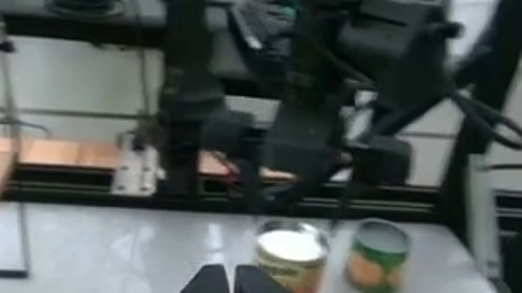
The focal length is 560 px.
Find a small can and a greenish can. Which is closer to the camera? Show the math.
Small can: pixel (292, 243), depth ≈ 51.4 cm
Greenish can: pixel (379, 240), depth ≈ 59.7 cm
Depths: 51.4 < 59.7
Closer to the camera: small can
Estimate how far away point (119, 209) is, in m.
0.71
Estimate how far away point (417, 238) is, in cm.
70.3
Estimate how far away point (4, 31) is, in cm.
107.4
